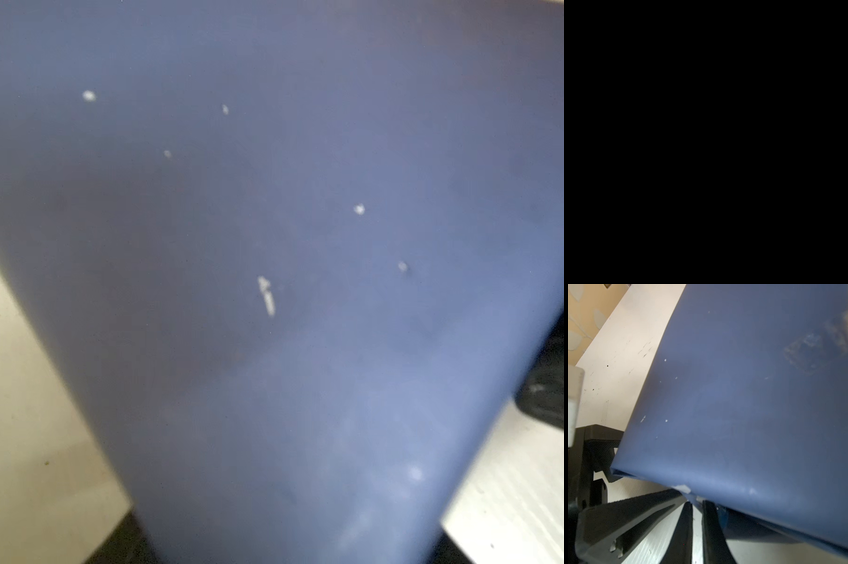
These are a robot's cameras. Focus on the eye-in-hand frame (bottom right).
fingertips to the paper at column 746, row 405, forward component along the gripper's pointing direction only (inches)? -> Roughly 0.3 in
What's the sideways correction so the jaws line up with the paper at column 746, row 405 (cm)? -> Right: 2.5 cm
